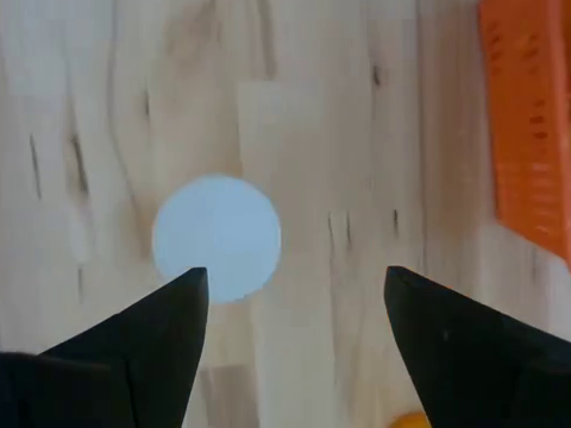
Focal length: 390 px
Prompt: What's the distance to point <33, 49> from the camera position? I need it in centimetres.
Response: 17.7 cm

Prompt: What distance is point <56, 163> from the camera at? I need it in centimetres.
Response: 18.3 cm

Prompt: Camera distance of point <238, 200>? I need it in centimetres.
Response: 13.3 cm

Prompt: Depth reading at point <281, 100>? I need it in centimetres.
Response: 19.8 cm

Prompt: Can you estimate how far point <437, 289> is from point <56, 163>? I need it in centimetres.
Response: 18.0 cm

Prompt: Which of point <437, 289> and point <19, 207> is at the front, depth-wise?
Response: point <437, 289>

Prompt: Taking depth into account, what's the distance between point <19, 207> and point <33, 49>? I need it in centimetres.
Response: 7.7 cm

